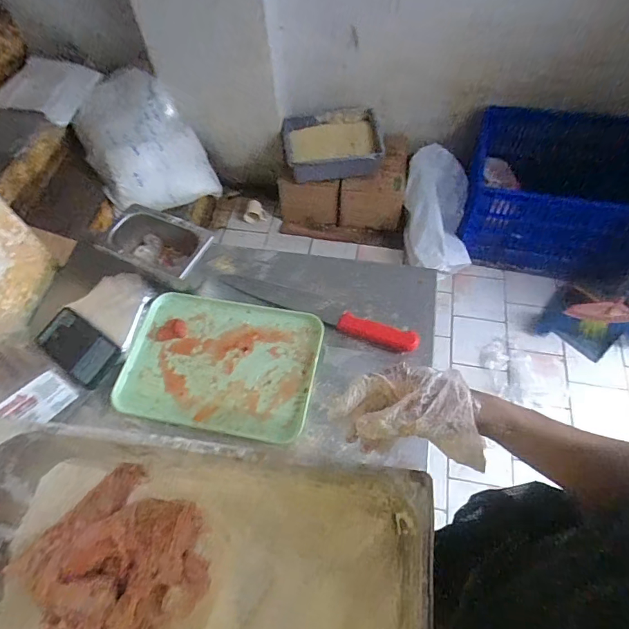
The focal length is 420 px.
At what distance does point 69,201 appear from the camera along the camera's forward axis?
1.610 meters

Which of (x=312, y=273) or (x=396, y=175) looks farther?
(x=396, y=175)

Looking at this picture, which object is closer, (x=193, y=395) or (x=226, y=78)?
(x=193, y=395)

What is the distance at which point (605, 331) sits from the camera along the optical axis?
1574 millimetres

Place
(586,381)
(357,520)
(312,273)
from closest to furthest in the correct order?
(357,520)
(312,273)
(586,381)

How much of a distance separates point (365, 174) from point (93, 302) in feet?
3.930

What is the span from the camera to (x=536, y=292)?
165.8cm

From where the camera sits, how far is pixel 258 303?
74.1 centimetres

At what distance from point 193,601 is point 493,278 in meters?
1.559

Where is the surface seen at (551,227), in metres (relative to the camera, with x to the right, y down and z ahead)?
(0.857, -0.316, 1.527)

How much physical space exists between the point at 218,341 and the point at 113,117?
4.180 ft

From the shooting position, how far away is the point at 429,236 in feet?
5.286

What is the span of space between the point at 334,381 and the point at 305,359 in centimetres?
6.1

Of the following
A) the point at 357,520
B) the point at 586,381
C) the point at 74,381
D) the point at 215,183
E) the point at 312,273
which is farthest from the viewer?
the point at 215,183

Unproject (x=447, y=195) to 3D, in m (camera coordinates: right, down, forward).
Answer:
(0.549, -0.489, 1.747)

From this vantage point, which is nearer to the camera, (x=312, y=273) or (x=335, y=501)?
(x=335, y=501)

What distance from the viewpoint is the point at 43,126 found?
1572 mm

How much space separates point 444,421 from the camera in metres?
0.405

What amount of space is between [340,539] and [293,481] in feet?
0.292

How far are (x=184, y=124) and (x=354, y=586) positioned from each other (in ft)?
5.520

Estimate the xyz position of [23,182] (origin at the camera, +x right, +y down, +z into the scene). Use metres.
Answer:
(-1.068, -0.483, 1.552)

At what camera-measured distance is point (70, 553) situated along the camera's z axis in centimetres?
51.2

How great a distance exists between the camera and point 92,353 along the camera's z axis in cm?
68.4
